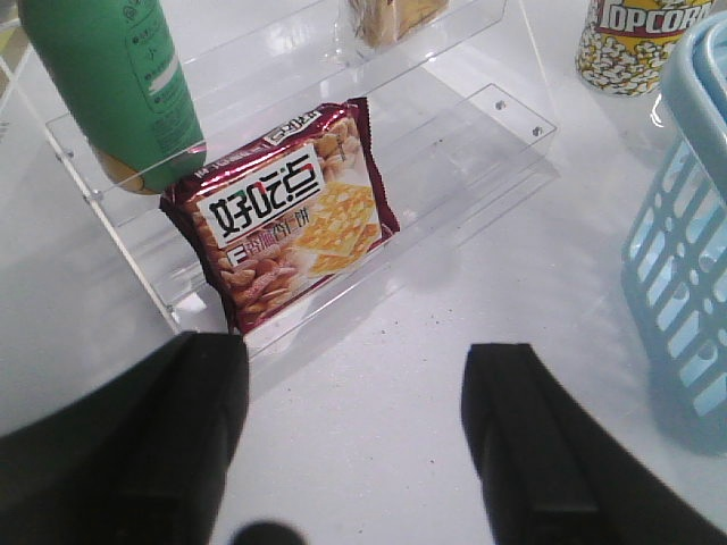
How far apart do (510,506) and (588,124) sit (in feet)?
1.66

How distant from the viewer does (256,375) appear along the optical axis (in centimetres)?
38.8

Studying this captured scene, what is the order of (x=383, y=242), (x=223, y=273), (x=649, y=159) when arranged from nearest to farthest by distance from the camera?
(x=223, y=273)
(x=383, y=242)
(x=649, y=159)

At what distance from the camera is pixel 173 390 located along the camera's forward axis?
3.72 inches

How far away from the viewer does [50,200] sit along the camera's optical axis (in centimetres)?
48.3

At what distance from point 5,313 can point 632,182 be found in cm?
51.3

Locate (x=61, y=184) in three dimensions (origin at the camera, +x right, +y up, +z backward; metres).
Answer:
(-0.266, 0.055, -0.493)

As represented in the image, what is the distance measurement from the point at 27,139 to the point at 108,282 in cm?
19.6

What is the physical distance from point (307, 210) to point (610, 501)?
0.30 meters

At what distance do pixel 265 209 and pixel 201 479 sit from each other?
0.27 meters

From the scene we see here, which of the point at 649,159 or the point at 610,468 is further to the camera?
the point at 649,159

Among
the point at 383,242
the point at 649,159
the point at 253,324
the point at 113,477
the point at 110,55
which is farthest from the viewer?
the point at 649,159

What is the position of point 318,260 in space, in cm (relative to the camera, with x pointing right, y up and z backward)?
(-3.2, -0.9, -39.0)

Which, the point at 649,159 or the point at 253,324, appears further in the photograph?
the point at 649,159

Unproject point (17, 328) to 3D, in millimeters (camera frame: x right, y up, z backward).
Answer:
(-254, -60, -412)

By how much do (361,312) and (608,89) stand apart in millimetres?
337

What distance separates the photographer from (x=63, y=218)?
47.1 cm

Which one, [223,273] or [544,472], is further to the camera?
[223,273]

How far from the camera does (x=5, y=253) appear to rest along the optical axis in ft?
1.48

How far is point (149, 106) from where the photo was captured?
30.1 cm

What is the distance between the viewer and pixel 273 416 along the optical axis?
372 millimetres

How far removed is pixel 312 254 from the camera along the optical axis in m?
0.38

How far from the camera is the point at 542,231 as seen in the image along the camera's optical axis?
456 millimetres
